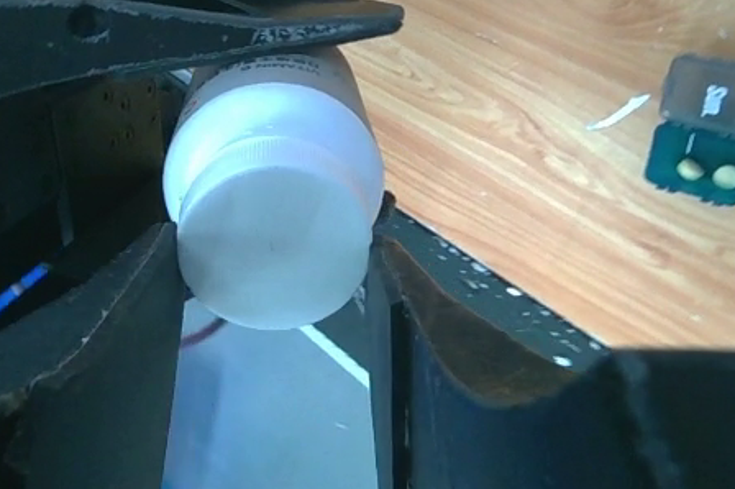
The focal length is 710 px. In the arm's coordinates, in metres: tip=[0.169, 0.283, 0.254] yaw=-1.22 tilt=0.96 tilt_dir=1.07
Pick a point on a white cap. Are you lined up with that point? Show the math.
White cap: at (278, 214)
Spot straight below the gripper: (274, 241)
Gap right in the image ≈ 0.010 m
Gap up in the image ≈ 0.010 m
Image right, in the arm's axes = (cos(yaw), sin(yaw)) = (cos(-1.22), sin(-1.22)) = (0.344, -0.939)
Image up, in the arm's axes = (-sin(yaw), cos(yaw)) = (0.939, 0.344)
Move = gap right * image right + gap up * image up = 0.010 * (0.344, -0.939) + 0.010 * (0.939, 0.344) = (0.013, -0.006) m
Goal = tip + move = (0.169, 0.283) + (0.013, -0.006) = (0.182, 0.277) m
Length of the move = sqrt(0.013^2 + (-0.006)^2) = 0.014 m
Lined up (within 0.02 m)? 0.014 < 0.02, so yes
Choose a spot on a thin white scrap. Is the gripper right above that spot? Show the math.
Thin white scrap: at (630, 107)
Spot straight below the gripper: (274, 241)
Gap right in the image ≈ -0.012 m, ignoring height (the point only appears right of the landing spot because of the viewpoint)
Gap up in the image ≈ 0.000 m
Image right, in the arm's axes = (cos(yaw), sin(yaw)) = (cos(-1.22), sin(-1.22)) = (0.344, -0.939)
Image up, in the arm's axes = (-sin(yaw), cos(yaw)) = (0.939, 0.344)
Move = gap right * image right + gap up * image up = -0.012 * (0.344, -0.939) + 0.000 * (0.939, 0.344) = (-0.004, 0.011) m
Goal = tip + move = (0.169, 0.283) + (-0.004, 0.011) = (0.165, 0.294) m
Length of the move = sqrt((-0.004)^2 + 0.011^2) = 0.012 m
Lined up (within 0.02 m)? 0.012 < 0.02, so yes
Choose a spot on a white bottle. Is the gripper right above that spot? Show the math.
White bottle: at (273, 159)
Spot straight below the gripper: (274, 241)
Gap right in the image ≈ 0.011 m
Gap up in the image ≈ 0.021 m
Image right, in the arm's axes = (cos(yaw), sin(yaw)) = (cos(-1.22), sin(-1.22)) = (0.344, -0.939)
Image up, in the arm's axes = (-sin(yaw), cos(yaw)) = (0.939, 0.344)
Move = gap right * image right + gap up * image up = 0.011 * (0.344, -0.939) + 0.021 * (0.939, 0.344) = (0.024, -0.003) m
Goal = tip + move = (0.169, 0.283) + (0.024, -0.003) = (0.193, 0.280) m
Length of the move = sqrt(0.024^2 + (-0.003)^2) = 0.024 m
Lined up (within 0.02 m)? 0.024 >= 0.02, so no
